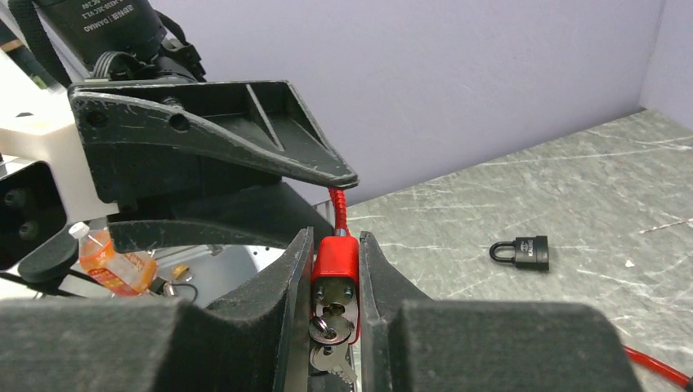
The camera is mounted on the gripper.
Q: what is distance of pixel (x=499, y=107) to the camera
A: Somewhere near 0.735 meters.
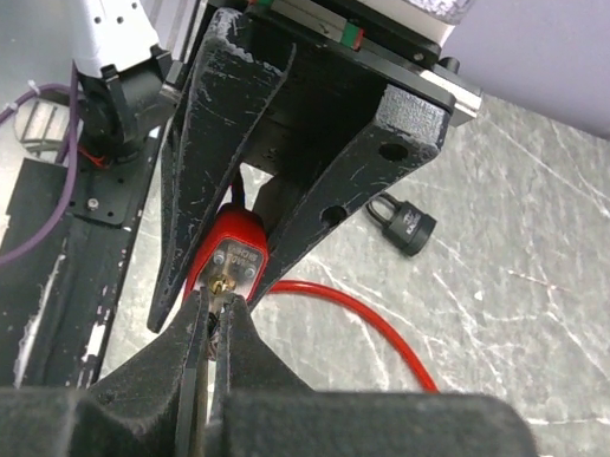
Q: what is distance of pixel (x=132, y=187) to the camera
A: Somewhere near 0.536 meters.
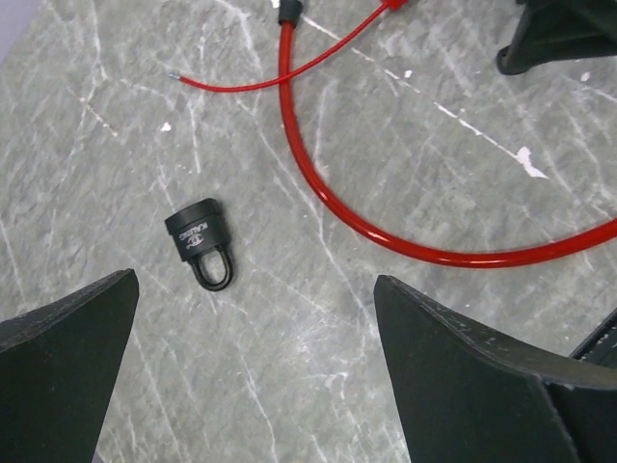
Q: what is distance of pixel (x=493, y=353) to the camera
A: Somewhere near 0.083 meters.
